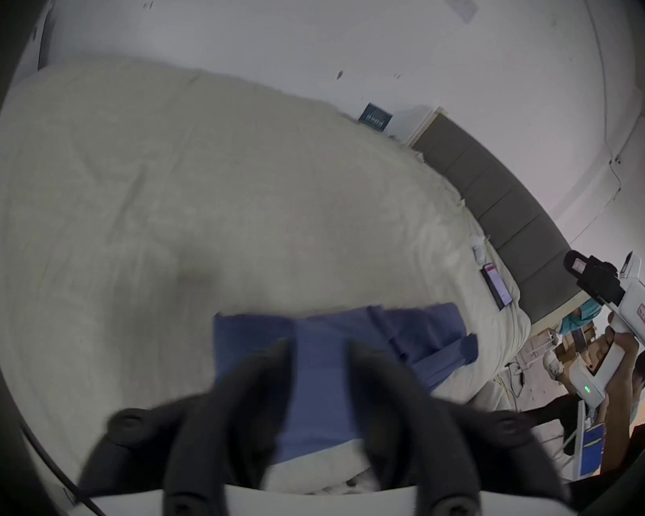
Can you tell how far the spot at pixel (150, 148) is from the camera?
Approximately 263 mm.
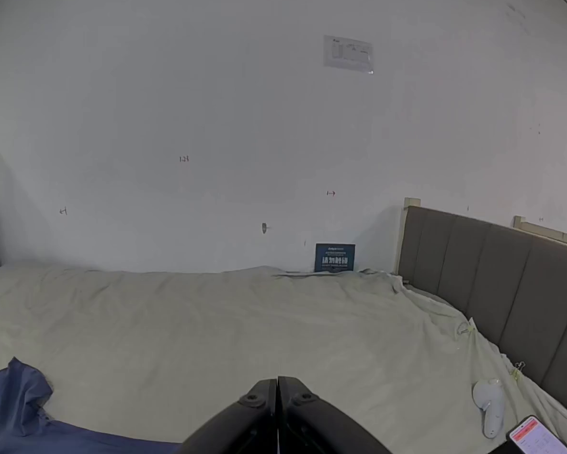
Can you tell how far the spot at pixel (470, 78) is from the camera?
Approximately 1089 mm.
